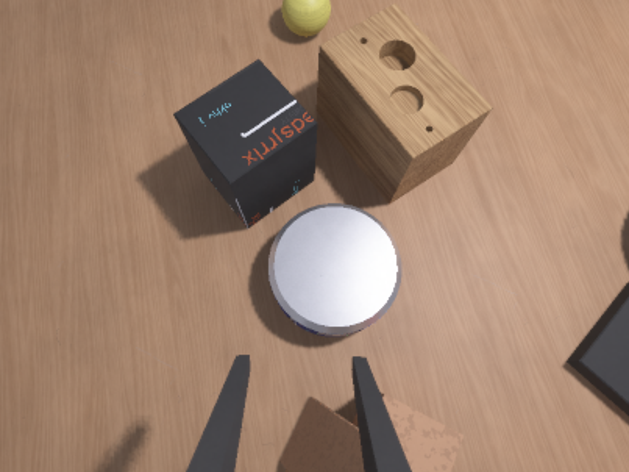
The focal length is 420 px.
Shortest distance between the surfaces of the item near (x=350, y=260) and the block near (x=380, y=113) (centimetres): 2.6
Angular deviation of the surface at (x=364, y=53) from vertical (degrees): 90
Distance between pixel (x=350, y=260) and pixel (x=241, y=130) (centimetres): 10.3
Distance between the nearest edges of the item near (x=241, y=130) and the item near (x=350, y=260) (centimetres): 2.2
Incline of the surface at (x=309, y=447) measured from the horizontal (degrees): 68
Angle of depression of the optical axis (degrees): 73
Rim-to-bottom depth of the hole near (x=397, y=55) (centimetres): 1.4
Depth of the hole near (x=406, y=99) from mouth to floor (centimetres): 0.5
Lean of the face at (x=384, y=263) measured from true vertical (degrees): 90
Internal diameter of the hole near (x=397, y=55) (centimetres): 2.3
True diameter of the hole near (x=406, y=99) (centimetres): 2.1
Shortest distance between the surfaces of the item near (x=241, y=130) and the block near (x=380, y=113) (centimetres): 3.5
